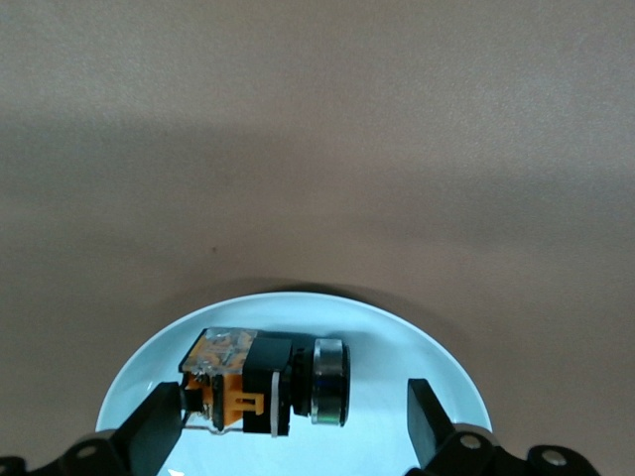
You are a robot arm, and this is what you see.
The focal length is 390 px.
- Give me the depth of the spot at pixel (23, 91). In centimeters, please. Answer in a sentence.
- From the lens, the spot at pixel (23, 91) is about 15 cm away.
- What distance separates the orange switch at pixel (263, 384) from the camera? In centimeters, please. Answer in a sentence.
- The range from the camera to the orange switch at pixel (263, 384) is 14 cm.
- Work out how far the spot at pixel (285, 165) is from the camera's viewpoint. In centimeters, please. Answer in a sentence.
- The spot at pixel (285, 165) lies at roughly 16 cm from the camera.
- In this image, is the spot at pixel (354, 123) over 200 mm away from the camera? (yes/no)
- no
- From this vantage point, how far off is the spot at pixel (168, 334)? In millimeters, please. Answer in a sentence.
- The distance from the camera to the spot at pixel (168, 334) is 162 mm.
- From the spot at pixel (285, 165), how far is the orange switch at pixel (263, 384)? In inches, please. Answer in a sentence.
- The distance of the spot at pixel (285, 165) from the orange switch at pixel (263, 384) is about 3 in.
